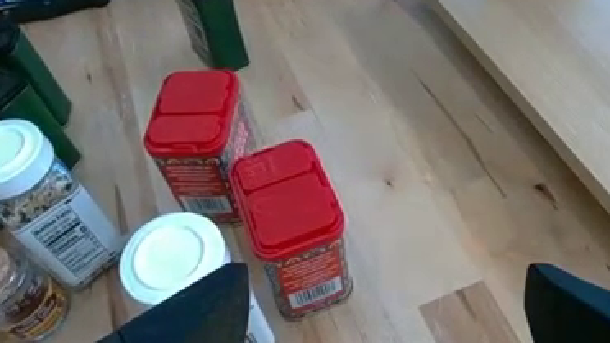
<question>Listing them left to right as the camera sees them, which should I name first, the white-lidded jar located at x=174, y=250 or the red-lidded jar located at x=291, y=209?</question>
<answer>the white-lidded jar</answer>
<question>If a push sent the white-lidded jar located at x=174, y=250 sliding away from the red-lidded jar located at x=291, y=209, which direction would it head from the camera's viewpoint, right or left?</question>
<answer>left</answer>
